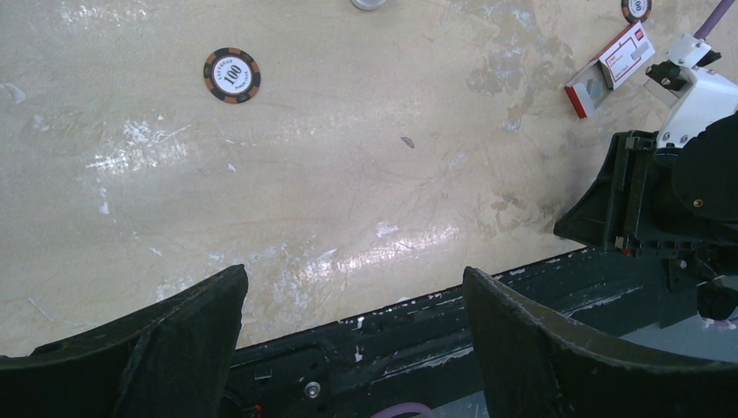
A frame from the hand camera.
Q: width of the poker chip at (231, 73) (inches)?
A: Close to 1.5 inches.
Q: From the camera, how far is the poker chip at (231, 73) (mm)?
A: It's roughly 275 millimetres from the lens.
